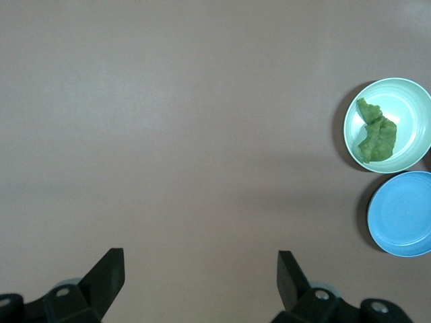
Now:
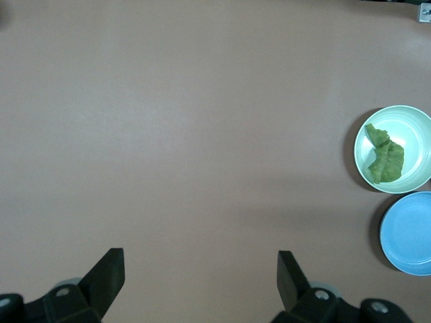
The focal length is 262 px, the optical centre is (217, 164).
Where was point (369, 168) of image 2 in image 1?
[359, 146]
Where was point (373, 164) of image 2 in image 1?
[363, 142]
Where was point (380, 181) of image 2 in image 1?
[370, 160]
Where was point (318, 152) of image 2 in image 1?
[306, 129]
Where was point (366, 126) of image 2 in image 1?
[357, 101]
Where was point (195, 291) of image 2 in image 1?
[176, 275]
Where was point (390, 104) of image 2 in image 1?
[384, 77]
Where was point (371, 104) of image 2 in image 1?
[364, 77]
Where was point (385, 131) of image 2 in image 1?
[378, 106]
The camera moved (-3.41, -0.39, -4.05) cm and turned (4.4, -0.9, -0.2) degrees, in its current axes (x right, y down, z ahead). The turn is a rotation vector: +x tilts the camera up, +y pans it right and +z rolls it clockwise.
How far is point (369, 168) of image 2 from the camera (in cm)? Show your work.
In image 1: (359, 146)
Lens distortion: small
With the camera's turn undone = (359, 146) rotated by (-4.4, 0.9, 0.2) degrees = (364, 167)
Parallax in x = 364 - 369 = -5 px, too small to triangulate
Depth: about 59.3 cm
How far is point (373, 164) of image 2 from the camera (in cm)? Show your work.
In image 1: (363, 142)
Lens distortion: small
With the camera's turn undone = (363, 142) rotated by (-4.4, 0.9, 0.2) degrees = (368, 163)
Parallax in x = 368 - 373 = -5 px, too small to triangulate
Depth: about 58.9 cm
